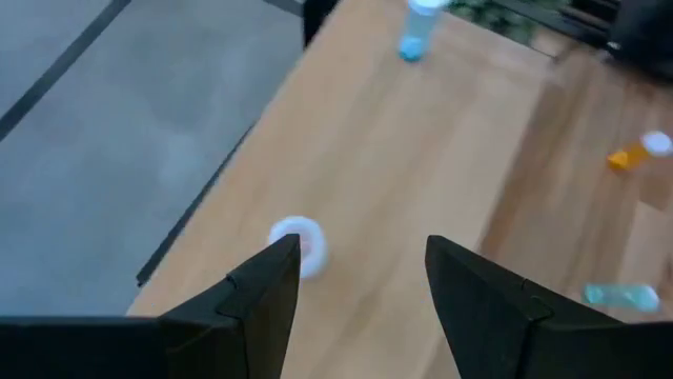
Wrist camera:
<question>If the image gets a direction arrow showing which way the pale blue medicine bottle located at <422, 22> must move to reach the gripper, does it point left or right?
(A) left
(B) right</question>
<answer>(A)</answer>
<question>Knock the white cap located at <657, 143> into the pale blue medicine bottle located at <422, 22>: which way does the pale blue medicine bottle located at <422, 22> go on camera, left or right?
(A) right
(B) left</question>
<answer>(B)</answer>
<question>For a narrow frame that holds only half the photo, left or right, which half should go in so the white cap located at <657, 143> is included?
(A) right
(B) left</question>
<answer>(A)</answer>
